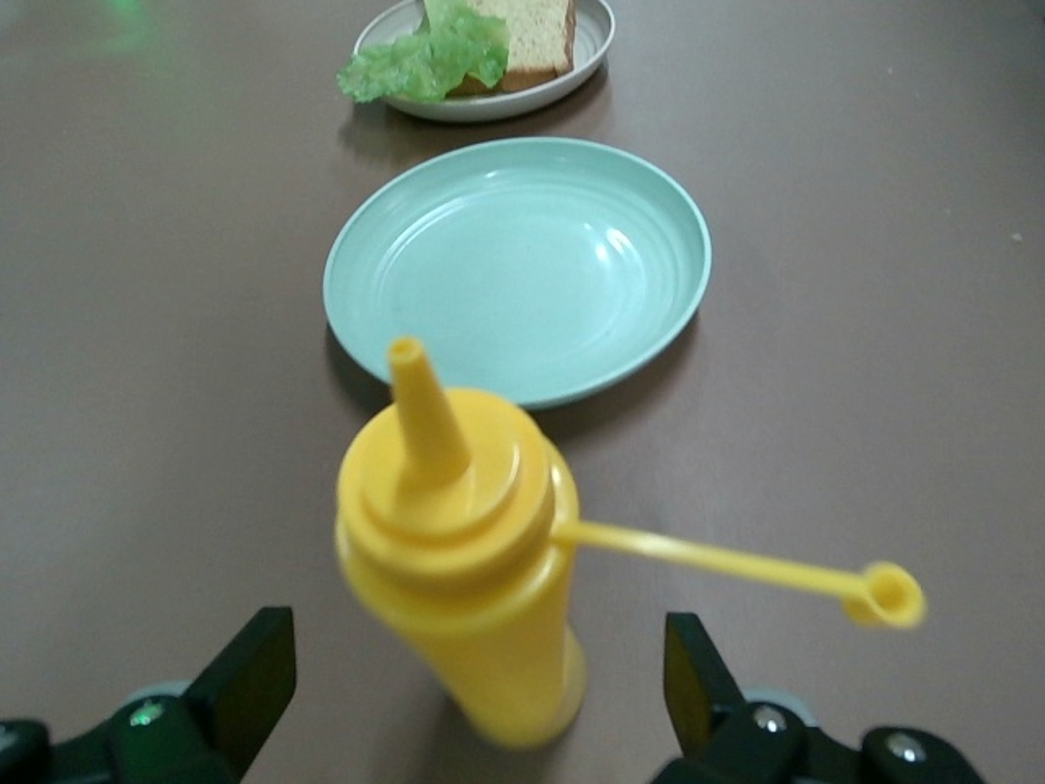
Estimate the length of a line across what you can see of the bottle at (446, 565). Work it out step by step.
Physical size ≈ 4.4 cm
Edges: (384, 622), (562, 461)
Size in pixels = sqrt((562 - 384)^2 + (622 - 461)^2) = 240 px
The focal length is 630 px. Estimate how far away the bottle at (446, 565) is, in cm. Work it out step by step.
Distance from the camera = focal length * physical size / size in pixels = 630 * 4.4 / 240 = 11.6 cm
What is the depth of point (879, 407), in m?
0.28
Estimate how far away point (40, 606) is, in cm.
26.3
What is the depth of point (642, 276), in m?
0.33
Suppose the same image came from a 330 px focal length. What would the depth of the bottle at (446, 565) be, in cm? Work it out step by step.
Distance from the camera = focal length * physical size / size in pixels = 330 * 4.4 / 240 = 6.1 cm
